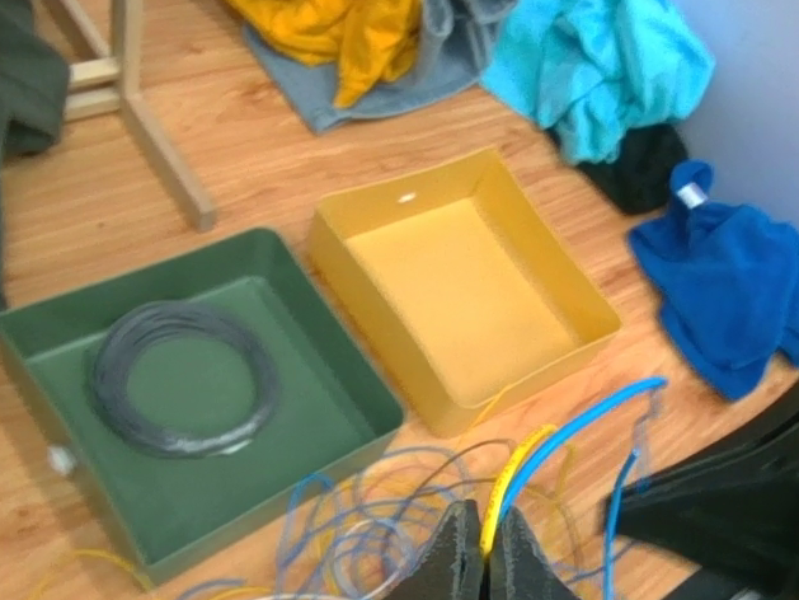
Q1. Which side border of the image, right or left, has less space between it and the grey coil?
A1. left

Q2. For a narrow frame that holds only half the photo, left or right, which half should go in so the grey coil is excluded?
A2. right

